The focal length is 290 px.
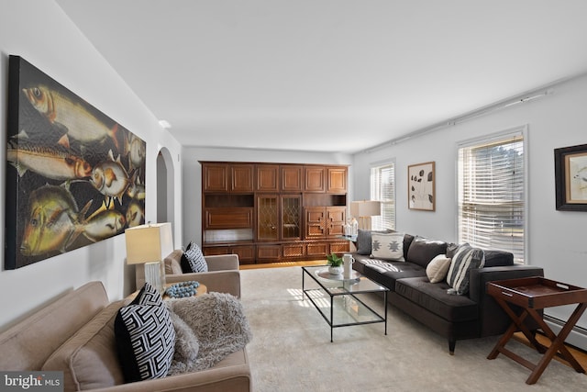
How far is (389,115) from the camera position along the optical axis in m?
3.90

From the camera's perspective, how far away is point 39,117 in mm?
1422

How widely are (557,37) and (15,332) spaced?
11.4 ft

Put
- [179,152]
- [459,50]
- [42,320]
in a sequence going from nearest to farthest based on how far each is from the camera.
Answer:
[42,320] → [459,50] → [179,152]

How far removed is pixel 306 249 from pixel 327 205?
1.25 meters

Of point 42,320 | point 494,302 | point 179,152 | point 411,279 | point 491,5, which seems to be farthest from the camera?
point 179,152

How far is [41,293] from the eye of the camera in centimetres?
150

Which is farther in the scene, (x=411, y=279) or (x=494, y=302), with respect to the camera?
(x=411, y=279)

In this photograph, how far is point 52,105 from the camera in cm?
153

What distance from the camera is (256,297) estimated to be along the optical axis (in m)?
4.07

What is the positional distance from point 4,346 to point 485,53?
324cm

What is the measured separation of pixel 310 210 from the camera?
6500mm

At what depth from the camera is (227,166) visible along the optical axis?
607 centimetres

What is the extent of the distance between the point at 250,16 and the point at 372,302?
138 inches

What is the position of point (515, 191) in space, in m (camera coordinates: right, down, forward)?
(2.53, -0.05, 3.33)

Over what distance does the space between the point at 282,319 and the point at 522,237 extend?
283 centimetres

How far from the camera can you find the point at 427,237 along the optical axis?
4.62 meters

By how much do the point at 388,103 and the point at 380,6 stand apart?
1.82 meters

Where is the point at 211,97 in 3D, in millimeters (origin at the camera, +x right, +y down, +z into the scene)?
(-908, -1085, 3234)

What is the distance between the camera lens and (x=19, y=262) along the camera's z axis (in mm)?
1307

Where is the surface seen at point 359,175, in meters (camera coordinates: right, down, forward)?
(1.62, -0.49, 7.14)

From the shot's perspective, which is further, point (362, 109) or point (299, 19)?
point (362, 109)

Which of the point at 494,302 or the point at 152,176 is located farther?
the point at 152,176
